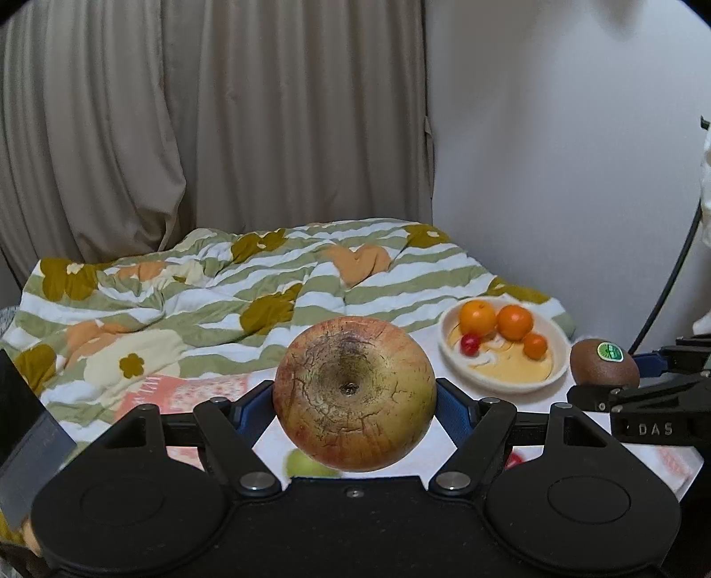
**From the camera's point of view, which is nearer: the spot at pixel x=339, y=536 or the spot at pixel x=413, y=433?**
The spot at pixel x=339, y=536

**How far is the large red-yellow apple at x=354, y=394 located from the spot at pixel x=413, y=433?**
2.8 cm

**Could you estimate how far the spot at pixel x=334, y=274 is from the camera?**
93.1 cm

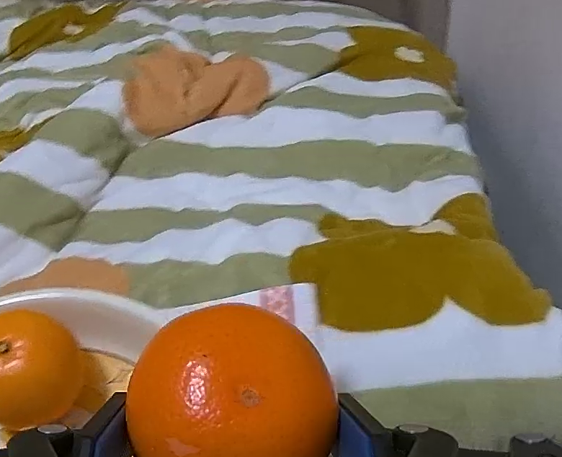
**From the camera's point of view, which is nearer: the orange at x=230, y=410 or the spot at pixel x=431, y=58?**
The orange at x=230, y=410

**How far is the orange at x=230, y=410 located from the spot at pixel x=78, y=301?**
17.2 cm

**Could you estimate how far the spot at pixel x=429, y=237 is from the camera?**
46.3 cm

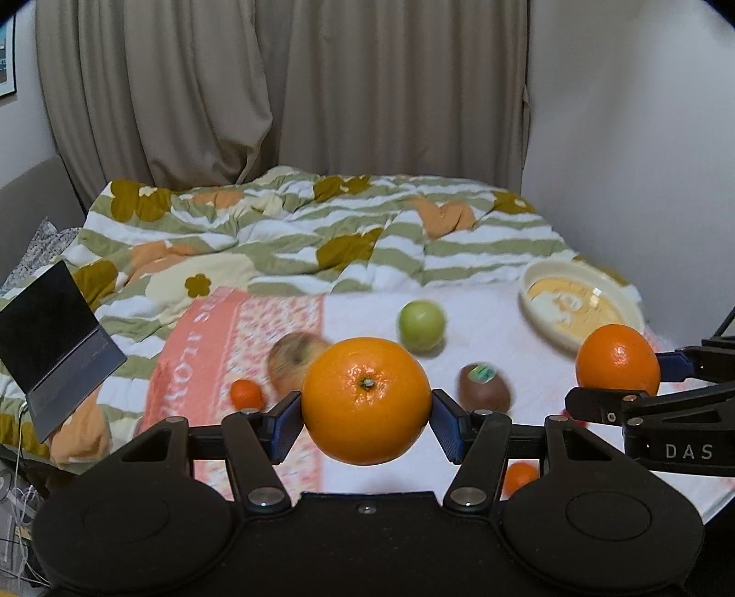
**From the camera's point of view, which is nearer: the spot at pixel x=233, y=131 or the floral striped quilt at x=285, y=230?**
The floral striped quilt at x=285, y=230

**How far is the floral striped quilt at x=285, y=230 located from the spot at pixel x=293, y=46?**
79.9 cm

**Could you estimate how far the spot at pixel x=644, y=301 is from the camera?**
78.0 cm

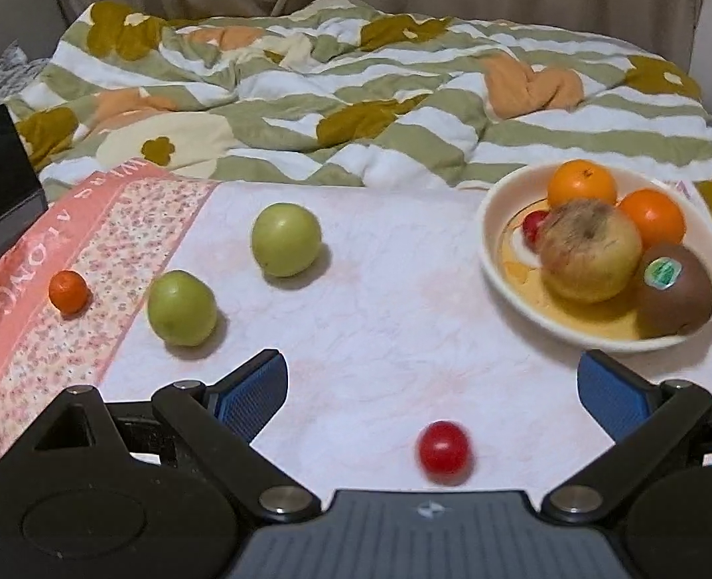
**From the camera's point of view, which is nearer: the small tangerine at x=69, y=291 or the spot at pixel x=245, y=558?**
The spot at pixel x=245, y=558

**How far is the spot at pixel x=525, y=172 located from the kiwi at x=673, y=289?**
17.2 cm

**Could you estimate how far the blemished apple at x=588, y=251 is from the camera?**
28.7 cm

